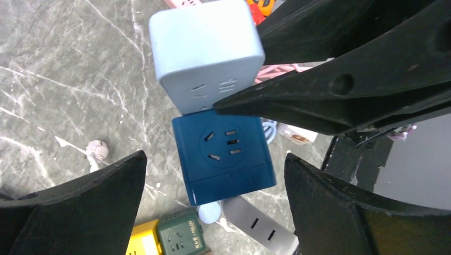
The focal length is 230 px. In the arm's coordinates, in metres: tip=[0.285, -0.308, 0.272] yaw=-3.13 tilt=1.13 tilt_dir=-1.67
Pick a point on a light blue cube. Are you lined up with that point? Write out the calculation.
Light blue cube: at (205, 52)
Where the gripper would land, going straight down: (215, 155)
Offset right in the image ≈ -0.018 m
Offset up in the image ≈ 0.029 m
Image right, in the arm's axes = (cos(yaw), sin(yaw)) = (cos(-3.13), sin(-3.13)) = (-1.000, -0.012)
Image up, in the arm's axes = (-sin(yaw), cos(yaw)) = (0.012, -1.000)
Move = offset right · image right + offset up · image up = -0.018 · (-1.000, -0.012) + 0.029 · (0.012, -1.000) = (0.018, -0.029) m
Goal = tip + move = (0.285, -0.308) + (0.018, -0.029) = (0.303, -0.337) m
Distance to move = √(0.018² + (-0.029)²) = 0.034 m
Lined up (within 0.02 m)? 0.034 ≥ 0.02, so no
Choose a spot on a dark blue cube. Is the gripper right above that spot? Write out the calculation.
Dark blue cube: at (223, 154)
Where the gripper would land, going straight down: (215, 155)
Offset right in the image ≈ 0.005 m
Offset up in the image ≈ 0.001 m
Image right, in the arm's axes = (cos(yaw), sin(yaw)) = (cos(-3.13), sin(-3.13)) = (-1.000, -0.012)
Image up, in the arm's axes = (-sin(yaw), cos(yaw)) = (0.012, -1.000)
Move = offset right · image right + offset up · image up = 0.005 · (-1.000, -0.012) + 0.001 · (0.012, -1.000) = (-0.005, -0.001) m
Goal = tip + move = (0.285, -0.308) + (-0.005, -0.001) = (0.280, -0.309) m
Distance to move = √((-0.005)² + (-0.001)²) = 0.005 m
Lined up (within 0.02 m)? 0.005 < 0.02, so yes
